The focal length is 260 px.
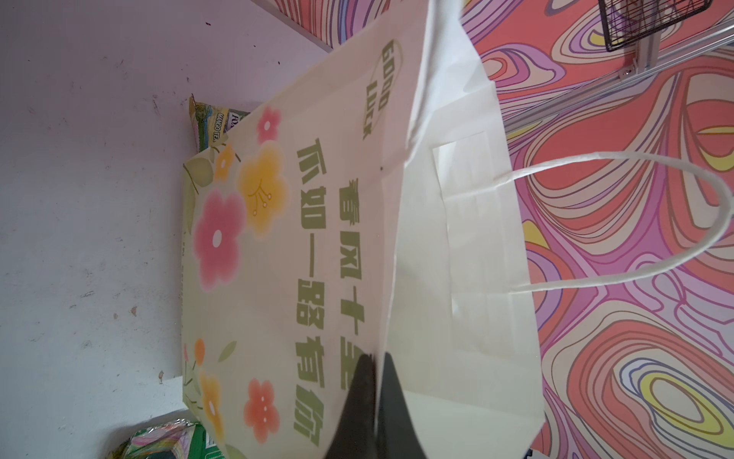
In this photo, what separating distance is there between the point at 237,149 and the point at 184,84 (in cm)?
20.1

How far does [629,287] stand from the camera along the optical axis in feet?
2.01

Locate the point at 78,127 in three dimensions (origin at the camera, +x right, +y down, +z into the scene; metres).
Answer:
(-0.266, -0.084, 0.234)

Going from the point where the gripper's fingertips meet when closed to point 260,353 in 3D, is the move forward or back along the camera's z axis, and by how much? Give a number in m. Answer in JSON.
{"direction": "forward", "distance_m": 0.047}

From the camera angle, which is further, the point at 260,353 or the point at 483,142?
the point at 483,142

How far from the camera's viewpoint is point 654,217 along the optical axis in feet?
1.95

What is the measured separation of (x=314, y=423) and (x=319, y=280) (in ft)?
0.18

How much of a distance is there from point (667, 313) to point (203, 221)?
89.5 centimetres

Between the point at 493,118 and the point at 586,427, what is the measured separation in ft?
2.78

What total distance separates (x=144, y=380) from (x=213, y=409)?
11.3 centimetres

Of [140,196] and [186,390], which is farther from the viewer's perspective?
[140,196]

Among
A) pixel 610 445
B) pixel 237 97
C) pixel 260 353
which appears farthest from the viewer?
pixel 610 445

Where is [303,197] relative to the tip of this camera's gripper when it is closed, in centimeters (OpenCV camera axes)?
(-3.2, -6.4, 3.5)

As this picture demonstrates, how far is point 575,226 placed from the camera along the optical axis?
697 mm

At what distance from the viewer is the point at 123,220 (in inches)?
9.58

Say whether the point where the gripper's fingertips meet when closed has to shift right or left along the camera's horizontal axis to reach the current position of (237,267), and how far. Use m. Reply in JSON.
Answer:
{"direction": "left", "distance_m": 0.085}

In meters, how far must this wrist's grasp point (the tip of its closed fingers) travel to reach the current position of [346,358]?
0.01

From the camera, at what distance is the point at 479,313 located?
0.20 meters

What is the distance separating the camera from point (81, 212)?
22.5cm

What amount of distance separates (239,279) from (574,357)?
33.66 inches

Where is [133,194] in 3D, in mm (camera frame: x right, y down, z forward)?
(-233, -29, 252)

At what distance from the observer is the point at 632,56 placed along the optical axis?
24.32 inches

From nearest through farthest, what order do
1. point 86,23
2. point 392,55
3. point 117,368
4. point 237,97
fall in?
1. point 392,55
2. point 117,368
3. point 86,23
4. point 237,97

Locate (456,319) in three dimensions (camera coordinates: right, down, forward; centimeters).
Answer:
(7.0, 7.1, 20.6)

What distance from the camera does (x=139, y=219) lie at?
0.826 feet

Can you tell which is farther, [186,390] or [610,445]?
[610,445]

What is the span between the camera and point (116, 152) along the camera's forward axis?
24.9 cm
